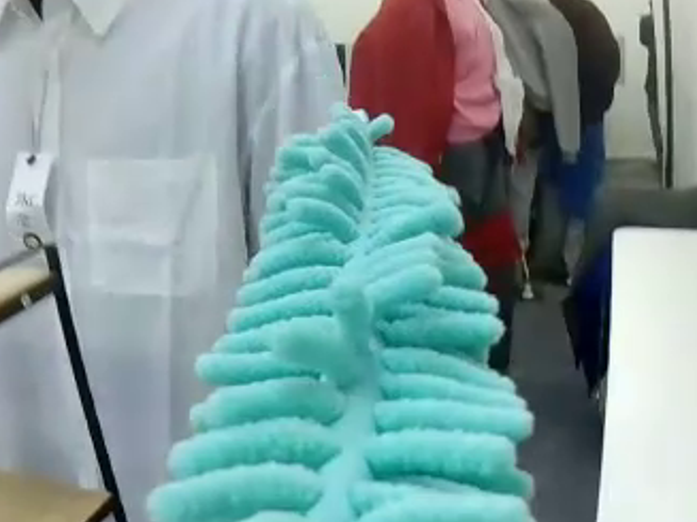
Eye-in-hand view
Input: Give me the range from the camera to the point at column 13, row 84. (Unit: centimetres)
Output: 70.1 centimetres or so.
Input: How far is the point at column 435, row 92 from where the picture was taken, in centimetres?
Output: It's about 221.2 centimetres away.
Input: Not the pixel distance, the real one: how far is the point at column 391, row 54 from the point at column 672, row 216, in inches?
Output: ~37.1 inches
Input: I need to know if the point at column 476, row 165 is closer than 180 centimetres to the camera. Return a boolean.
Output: False
